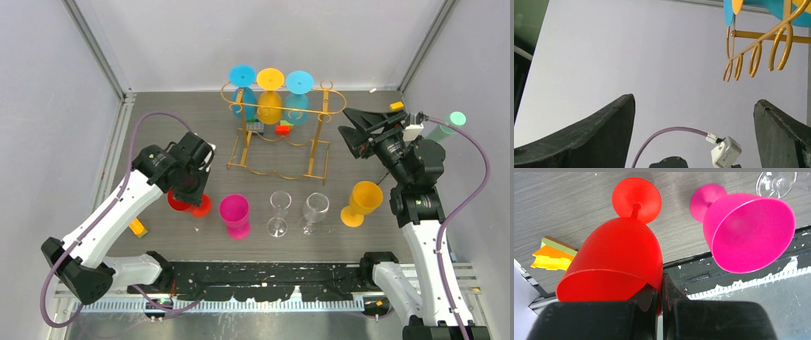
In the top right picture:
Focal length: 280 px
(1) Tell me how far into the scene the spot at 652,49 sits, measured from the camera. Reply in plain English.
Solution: Depth: 98.0 cm.
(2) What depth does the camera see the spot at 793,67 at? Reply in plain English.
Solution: It's about 94.2 cm away.
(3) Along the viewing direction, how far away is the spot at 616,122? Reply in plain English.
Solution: It's about 11.8 cm away.
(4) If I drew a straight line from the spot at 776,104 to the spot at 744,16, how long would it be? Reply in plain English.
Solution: Approximately 34.3 cm.
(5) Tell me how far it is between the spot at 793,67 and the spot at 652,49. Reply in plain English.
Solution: About 51.3 cm apart.
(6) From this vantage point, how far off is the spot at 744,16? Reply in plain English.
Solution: 98.7 cm or so.
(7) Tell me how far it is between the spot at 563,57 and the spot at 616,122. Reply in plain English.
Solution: It comes to 93.1 cm.
